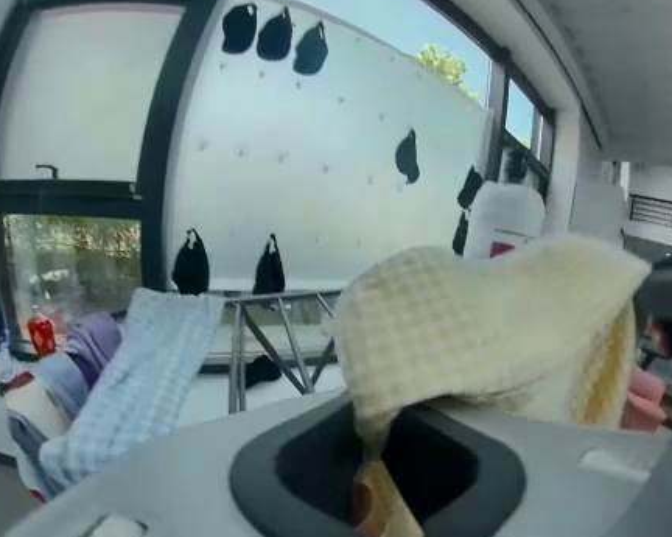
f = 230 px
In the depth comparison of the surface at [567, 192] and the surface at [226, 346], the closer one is the surface at [226, 346].
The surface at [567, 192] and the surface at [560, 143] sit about 0.49 m from each other.
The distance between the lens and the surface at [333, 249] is 1.08 m.
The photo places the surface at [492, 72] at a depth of 1.16 m.
